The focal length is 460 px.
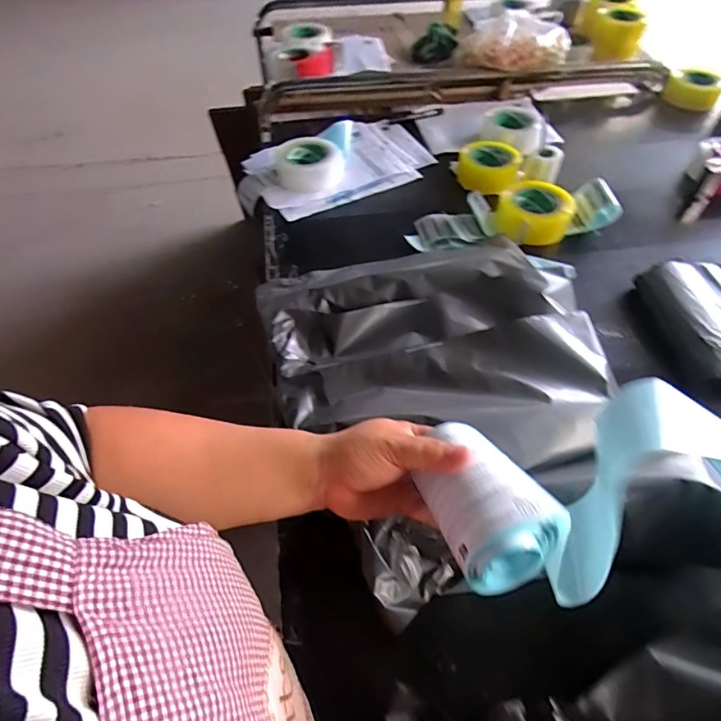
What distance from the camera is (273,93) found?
1.040 m

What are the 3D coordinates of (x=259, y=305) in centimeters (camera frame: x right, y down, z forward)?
(-14.8, -8.0, 67.7)

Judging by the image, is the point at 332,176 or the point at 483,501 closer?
the point at 483,501

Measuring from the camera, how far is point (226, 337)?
6.187ft

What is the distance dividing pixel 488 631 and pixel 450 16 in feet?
4.852

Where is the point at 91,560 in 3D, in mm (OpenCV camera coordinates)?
(-124, 92, 212)

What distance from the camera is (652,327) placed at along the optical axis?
26.84 inches

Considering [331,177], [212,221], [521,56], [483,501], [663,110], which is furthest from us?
[212,221]

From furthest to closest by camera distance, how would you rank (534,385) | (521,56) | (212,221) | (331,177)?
1. (212,221)
2. (521,56)
3. (331,177)
4. (534,385)

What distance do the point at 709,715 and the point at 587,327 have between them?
0.395 m

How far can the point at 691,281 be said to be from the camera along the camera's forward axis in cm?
69.6

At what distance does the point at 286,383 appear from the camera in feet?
1.838

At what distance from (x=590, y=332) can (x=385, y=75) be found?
880mm

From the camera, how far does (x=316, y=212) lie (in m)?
0.864

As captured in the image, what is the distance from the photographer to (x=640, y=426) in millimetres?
406

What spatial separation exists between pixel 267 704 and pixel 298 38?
4.544 ft

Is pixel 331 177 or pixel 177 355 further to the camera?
pixel 177 355

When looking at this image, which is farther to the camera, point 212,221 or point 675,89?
point 212,221

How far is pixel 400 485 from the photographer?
0.380 metres

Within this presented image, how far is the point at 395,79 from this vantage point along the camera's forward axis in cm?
113.1

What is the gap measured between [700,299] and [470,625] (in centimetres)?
56.1

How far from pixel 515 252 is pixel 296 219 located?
39.6 cm

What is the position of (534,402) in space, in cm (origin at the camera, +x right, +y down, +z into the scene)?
(19.9, 4.8, 52.8)
